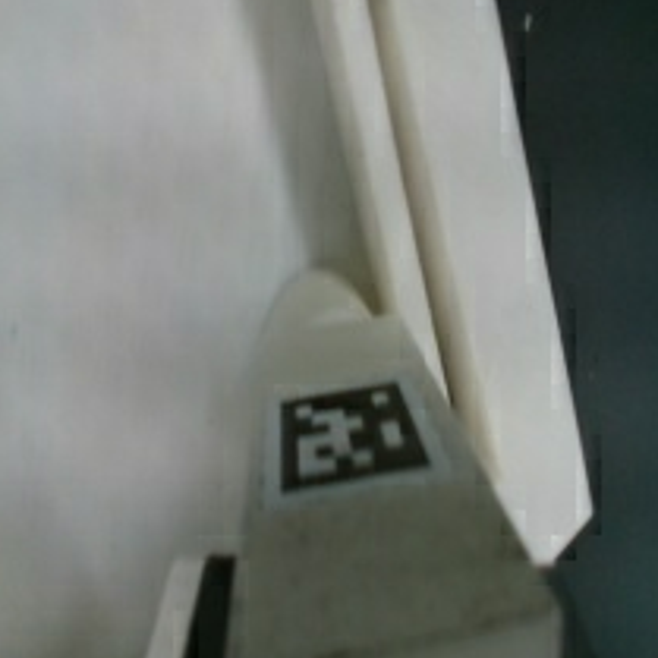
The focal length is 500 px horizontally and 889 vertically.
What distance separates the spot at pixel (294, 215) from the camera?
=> 12.5 cm or so.
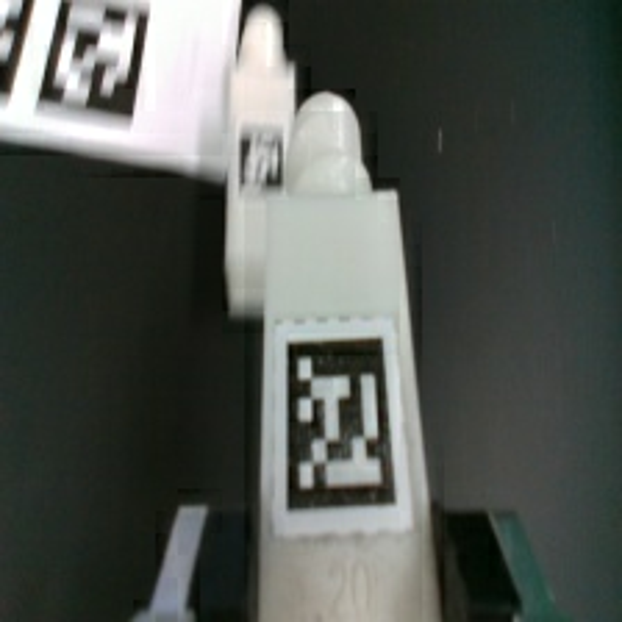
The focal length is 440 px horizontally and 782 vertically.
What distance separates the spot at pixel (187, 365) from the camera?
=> 20.5 cm or so.
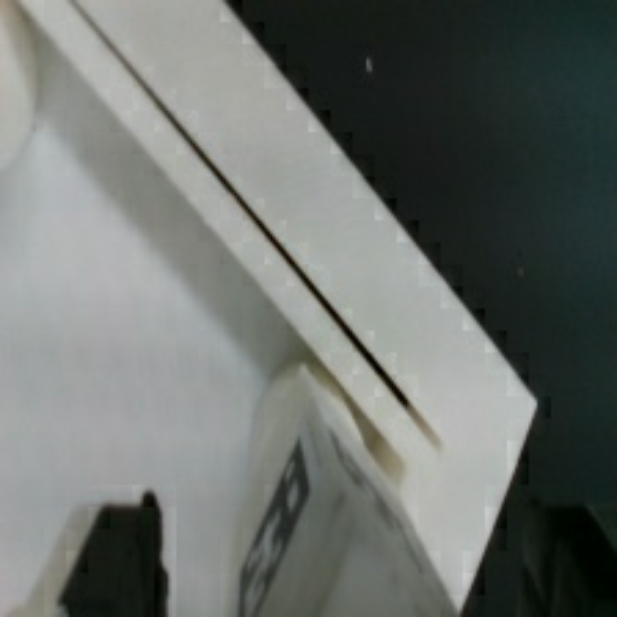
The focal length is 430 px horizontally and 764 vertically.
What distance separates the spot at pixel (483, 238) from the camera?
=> 14.4 cm or so.
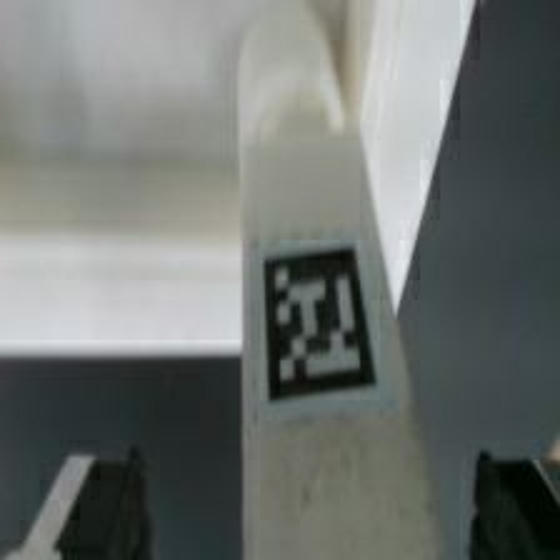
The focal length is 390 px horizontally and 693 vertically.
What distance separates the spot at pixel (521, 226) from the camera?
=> 18.3 cm or so.
